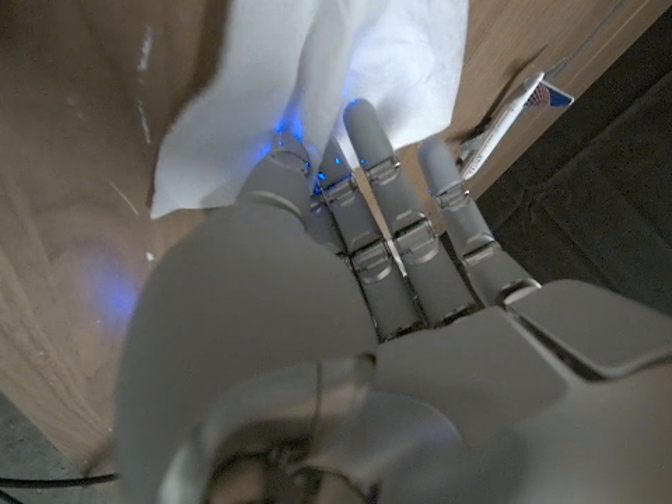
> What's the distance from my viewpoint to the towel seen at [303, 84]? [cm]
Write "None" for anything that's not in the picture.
11.7 centimeters
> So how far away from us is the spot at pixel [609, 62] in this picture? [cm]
43.4 centimeters
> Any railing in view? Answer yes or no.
no
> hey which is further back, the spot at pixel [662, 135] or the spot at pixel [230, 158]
the spot at pixel [662, 135]
